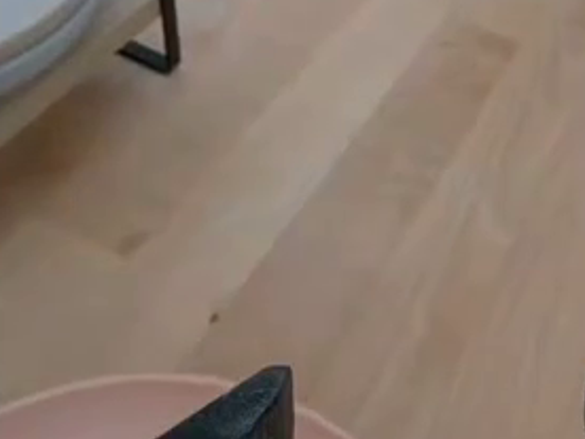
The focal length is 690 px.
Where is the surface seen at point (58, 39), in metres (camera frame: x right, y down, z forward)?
(-0.082, -0.064, 0.265)

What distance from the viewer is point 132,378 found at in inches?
9.07

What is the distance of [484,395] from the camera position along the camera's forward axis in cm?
25.6

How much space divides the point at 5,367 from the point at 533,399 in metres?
0.196

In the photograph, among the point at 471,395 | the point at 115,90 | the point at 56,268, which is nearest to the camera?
the point at 471,395

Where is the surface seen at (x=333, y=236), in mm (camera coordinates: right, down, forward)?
(19, 8, 302)

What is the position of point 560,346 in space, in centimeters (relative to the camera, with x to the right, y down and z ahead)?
(11.2, 5.3, 27.2)

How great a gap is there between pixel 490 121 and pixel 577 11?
138 mm

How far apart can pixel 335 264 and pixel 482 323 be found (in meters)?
0.066

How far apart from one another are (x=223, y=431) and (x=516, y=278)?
9.38 inches

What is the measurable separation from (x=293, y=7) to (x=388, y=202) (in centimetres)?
14.9

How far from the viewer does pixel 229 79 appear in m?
0.362

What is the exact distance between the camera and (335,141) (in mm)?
340

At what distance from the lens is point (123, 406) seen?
0.230 meters

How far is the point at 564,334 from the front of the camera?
276 mm

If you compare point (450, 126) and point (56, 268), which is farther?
point (450, 126)

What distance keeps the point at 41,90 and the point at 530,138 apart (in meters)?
0.231

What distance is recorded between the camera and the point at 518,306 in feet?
0.932

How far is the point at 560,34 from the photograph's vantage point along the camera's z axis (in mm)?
416

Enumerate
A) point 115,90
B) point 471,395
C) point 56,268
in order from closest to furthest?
point 471,395, point 56,268, point 115,90

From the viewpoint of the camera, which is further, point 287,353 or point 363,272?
point 363,272

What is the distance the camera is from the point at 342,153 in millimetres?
334

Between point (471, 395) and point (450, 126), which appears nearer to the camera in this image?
point (471, 395)
